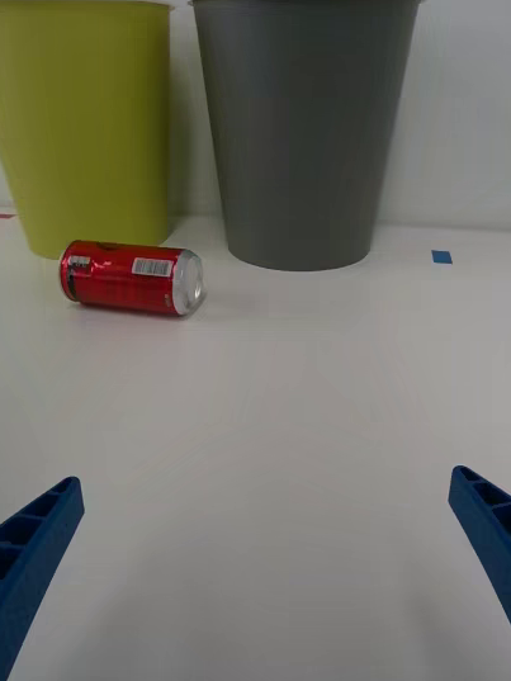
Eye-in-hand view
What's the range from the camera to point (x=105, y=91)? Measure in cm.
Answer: 43.5 centimetres
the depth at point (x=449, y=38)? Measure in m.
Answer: 0.507 metres
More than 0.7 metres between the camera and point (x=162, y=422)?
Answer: No
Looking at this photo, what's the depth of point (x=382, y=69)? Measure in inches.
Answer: 15.9 inches
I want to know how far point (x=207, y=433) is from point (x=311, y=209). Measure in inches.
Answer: 10.0 inches
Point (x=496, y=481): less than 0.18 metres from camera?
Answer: No
